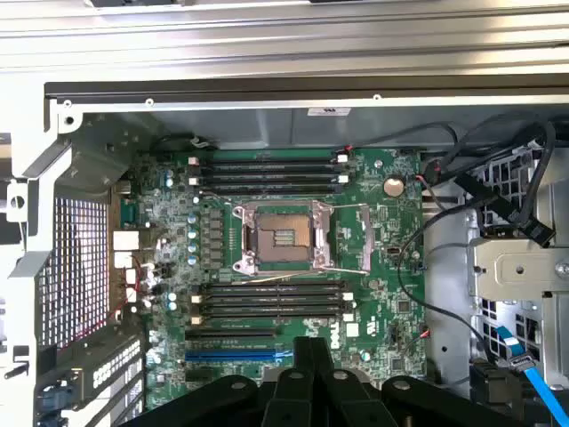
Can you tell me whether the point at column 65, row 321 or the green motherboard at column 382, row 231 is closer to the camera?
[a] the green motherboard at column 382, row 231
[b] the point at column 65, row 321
[b] the point at column 65, row 321
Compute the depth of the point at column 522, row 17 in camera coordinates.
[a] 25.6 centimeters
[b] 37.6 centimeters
[b] 37.6 centimeters
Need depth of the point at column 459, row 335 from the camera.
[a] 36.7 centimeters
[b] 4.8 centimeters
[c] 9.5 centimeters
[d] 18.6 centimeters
[a] 36.7 centimeters
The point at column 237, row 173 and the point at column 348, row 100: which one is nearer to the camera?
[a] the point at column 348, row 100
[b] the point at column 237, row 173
[a] the point at column 348, row 100
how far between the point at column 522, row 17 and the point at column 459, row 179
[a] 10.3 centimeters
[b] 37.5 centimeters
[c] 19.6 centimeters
[c] 19.6 centimeters
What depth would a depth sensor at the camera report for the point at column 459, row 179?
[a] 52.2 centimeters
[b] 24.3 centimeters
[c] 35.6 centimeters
[c] 35.6 centimeters
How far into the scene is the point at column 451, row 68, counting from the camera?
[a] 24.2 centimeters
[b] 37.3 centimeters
[b] 37.3 centimeters
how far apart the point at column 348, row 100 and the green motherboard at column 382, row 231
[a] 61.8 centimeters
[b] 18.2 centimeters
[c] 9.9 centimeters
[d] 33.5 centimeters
[b] 18.2 centimeters
